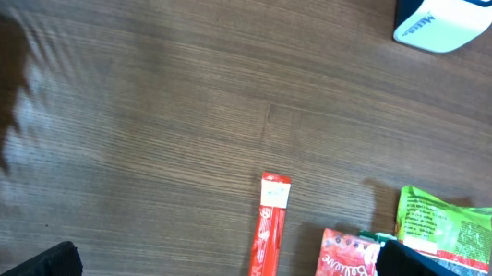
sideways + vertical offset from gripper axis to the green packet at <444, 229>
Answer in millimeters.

230 millimeters to the right, 143 millimeters down

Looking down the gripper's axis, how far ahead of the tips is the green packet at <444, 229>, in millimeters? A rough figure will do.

178 millimeters

